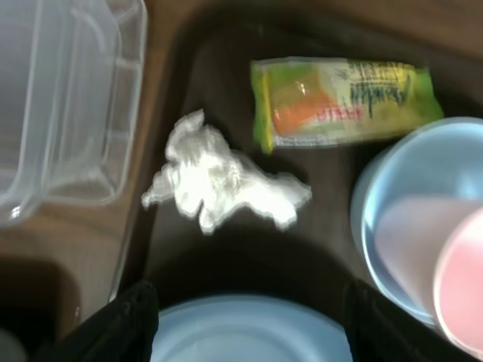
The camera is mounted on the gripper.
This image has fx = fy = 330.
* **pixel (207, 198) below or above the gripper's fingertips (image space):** Above
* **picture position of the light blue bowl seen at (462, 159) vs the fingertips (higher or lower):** Higher
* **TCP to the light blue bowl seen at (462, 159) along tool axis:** 12.9 centimeters
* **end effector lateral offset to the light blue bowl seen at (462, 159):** Right by 14.4 centimeters
